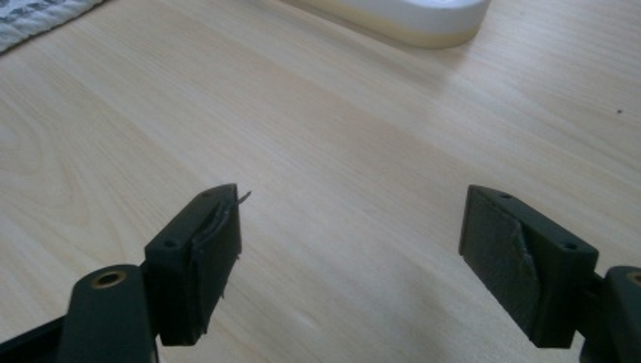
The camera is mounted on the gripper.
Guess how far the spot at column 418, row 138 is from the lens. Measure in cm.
About 15.9 cm from the camera.

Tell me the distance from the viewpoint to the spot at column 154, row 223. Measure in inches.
Close to 5.6 in.

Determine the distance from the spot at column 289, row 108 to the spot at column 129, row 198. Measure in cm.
Around 8.8 cm, point to point.

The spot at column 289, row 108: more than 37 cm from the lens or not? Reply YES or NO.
NO

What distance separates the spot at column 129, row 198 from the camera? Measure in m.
Maybe 0.149 m.

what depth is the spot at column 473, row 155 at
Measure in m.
The camera is 0.153 m from the spot at column 473, row 155.

